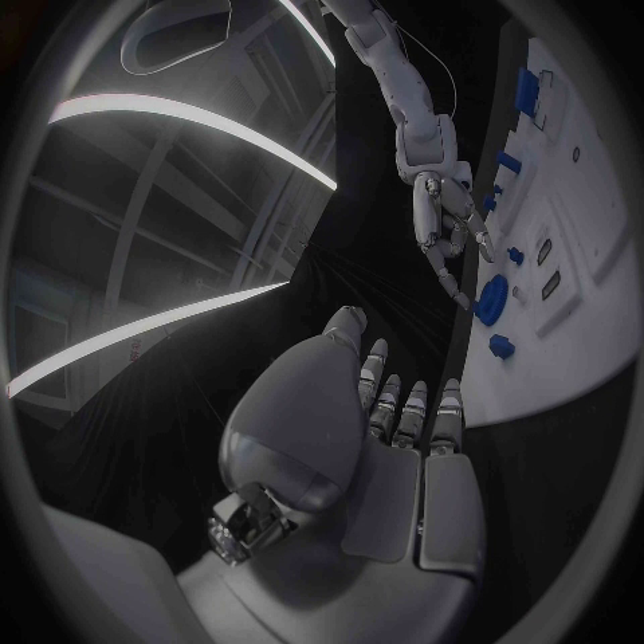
please estimate depth for the spot at (332, 211)
(1) 75 centimetres
(2) 163 centimetres
(2)
How distant is the spot at (189, 290) from the spot at (413, 309)?
(1) 502 centimetres
(2) 128 centimetres
(3) 997 centimetres
(4) 253 centimetres
(4)
Can you estimate how far the spot at (215, 267) is from the spot at (332, 211)?
(1) 115 centimetres
(2) 165 centimetres
(3) 80 centimetres
(4) 238 centimetres
(2)
What's the depth of the spot at (189, 290) in this frame?
(1) 370 centimetres
(2) 111 centimetres
(3) 203 centimetres
(4) 674 centimetres
(3)
Where along the depth axis is the spot at (411, 305), counting from the camera?
(1) 30 centimetres
(2) 55 centimetres
(3) 103 centimetres
(4) 190 centimetres
(3)
Does the spot at (413, 309) or the spot at (222, 279) sit farther from the camera?
(1) the spot at (413, 309)
(2) the spot at (222, 279)
(2)
How far is the spot at (273, 161) from where the picture was taken?
(1) 230 centimetres
(2) 498 centimetres
(1)
I'd like the distance from the camera to the spot at (215, 267).
(1) 337 centimetres
(2) 90 centimetres
(3) 217 centimetres
(4) 140 centimetres
(3)
